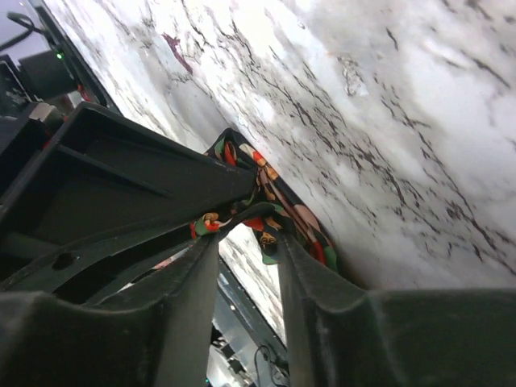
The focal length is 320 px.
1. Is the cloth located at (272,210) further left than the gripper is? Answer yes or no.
no
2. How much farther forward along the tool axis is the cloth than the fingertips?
~0.7 centimetres
